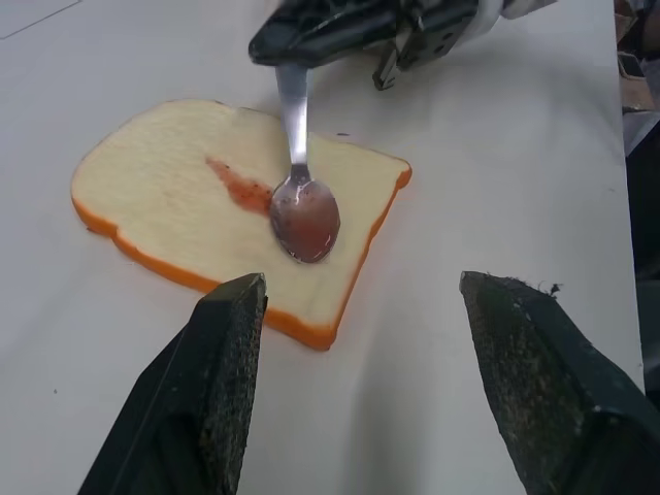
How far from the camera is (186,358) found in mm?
67

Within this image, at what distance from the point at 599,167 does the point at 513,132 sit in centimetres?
5.5

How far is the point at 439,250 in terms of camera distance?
19.1 centimetres

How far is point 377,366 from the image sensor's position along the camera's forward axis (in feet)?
0.503

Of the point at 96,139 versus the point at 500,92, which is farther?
the point at 500,92

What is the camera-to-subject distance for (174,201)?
0.580 ft

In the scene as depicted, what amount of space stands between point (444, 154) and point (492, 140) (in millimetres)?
37

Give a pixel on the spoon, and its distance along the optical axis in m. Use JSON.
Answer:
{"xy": [300, 196], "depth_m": 0.167}

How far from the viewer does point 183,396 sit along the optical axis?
0.061m

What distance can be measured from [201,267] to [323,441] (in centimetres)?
7.8

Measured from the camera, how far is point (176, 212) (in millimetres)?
173

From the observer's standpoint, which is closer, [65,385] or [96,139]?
[65,385]

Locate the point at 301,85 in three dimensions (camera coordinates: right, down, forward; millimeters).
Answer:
(-13, -74, 179)

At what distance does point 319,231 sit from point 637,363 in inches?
5.57

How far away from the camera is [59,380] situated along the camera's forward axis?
5.39 inches

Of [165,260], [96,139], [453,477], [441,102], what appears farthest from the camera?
[441,102]

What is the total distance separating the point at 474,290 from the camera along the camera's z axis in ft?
0.317

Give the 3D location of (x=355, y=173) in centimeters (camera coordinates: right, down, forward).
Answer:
(1.2, -3.9, 20.0)
